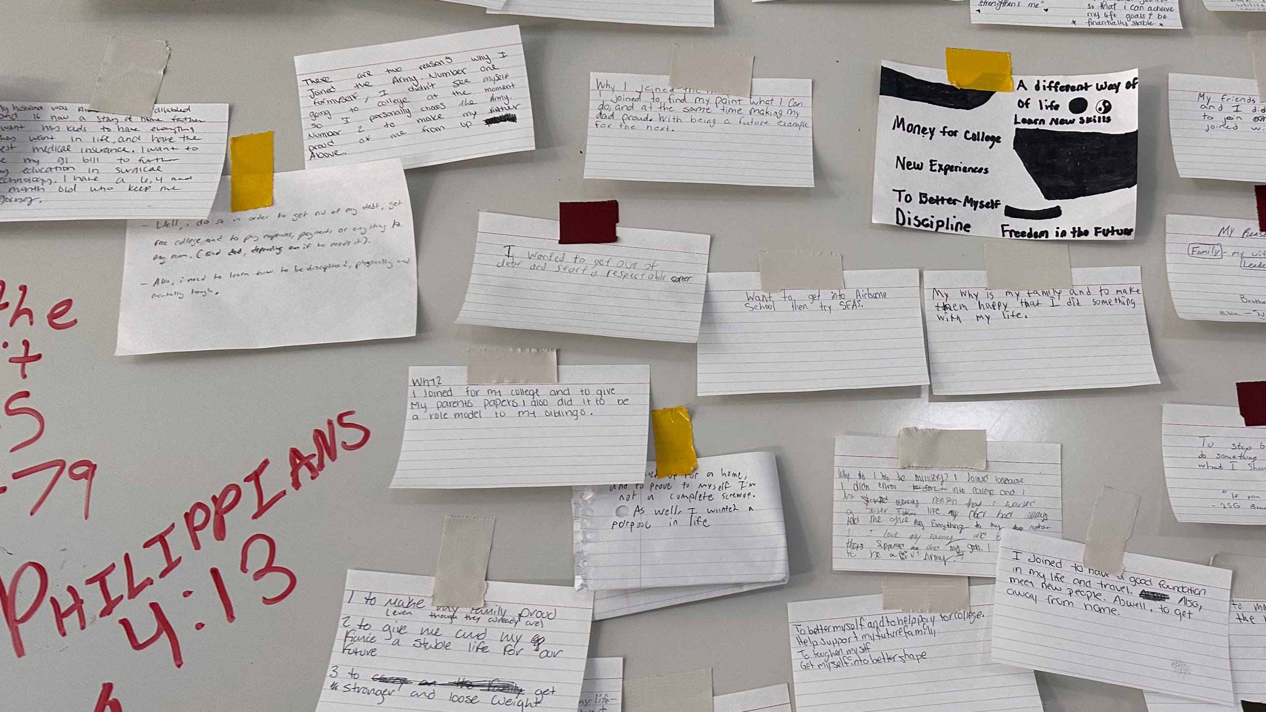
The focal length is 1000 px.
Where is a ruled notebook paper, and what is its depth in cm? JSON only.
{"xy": [586, 282], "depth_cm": 52.5}
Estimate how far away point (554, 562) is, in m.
0.521
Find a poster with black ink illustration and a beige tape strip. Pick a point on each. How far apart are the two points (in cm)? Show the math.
Poster with black ink illustration: pixel (1008, 156), depth ≈ 55.3 cm
Beige tape strip: pixel (462, 562), depth ≈ 51.6 cm
Offset in the image plane ≈ 36.6 cm
Depth offset = 55.3 - 51.6 = 3.7 cm
Distance = sqrt(offset in the image plane^2 + depth offset^2) = sqrt(36.6^2 + 3.7^2) = 36.8 cm
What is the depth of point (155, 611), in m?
0.499
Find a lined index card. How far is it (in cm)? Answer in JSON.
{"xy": [525, 429], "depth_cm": 51.8}
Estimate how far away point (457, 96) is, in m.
0.530
